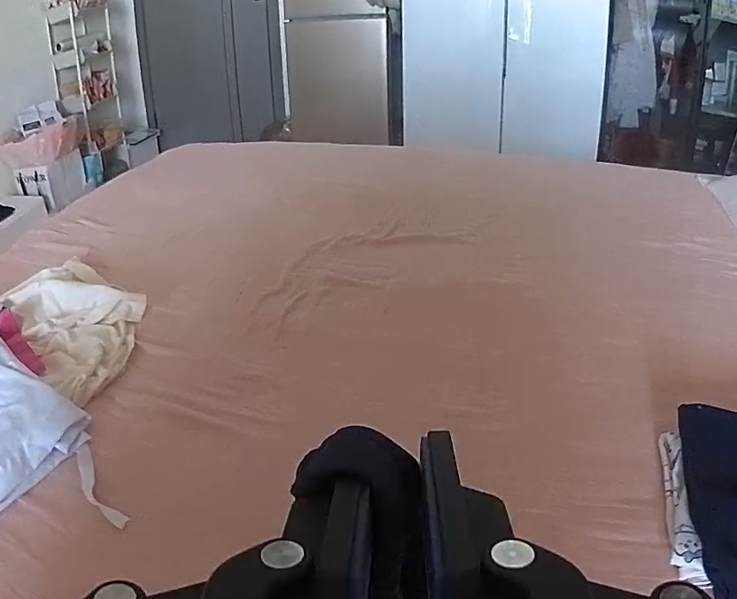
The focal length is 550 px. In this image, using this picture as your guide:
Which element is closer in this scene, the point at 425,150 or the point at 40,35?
the point at 425,150

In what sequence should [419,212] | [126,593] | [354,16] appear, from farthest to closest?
[354,16], [419,212], [126,593]

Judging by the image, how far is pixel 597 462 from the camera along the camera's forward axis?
1.632 ft

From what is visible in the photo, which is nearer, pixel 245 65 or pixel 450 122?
pixel 450 122

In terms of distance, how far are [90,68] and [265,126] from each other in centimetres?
101.6

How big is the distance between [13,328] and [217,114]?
2473 millimetres

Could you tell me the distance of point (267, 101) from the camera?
2745 millimetres

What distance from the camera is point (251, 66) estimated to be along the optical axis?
2675 millimetres

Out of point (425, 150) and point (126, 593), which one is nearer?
point (126, 593)

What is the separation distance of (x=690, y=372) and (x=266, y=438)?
514 millimetres

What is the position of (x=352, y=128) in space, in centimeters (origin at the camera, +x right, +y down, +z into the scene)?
(-7.2, -73.5, 229.4)

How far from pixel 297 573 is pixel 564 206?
1.076 m

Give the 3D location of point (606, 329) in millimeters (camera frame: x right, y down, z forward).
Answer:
(318, 40, 687)

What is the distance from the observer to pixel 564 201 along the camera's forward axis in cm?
106.4

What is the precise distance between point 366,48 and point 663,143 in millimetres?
1268

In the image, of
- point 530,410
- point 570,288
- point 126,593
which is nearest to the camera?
point 126,593

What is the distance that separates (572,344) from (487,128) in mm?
1568

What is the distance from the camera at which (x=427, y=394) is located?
0.603m

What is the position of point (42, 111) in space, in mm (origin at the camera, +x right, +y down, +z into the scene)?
(-1561, -888, 2170)

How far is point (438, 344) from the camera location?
68.1 cm

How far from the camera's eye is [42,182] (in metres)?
2.069

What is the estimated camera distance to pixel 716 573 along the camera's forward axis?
1.116 ft

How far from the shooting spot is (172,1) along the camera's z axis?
2.581 m
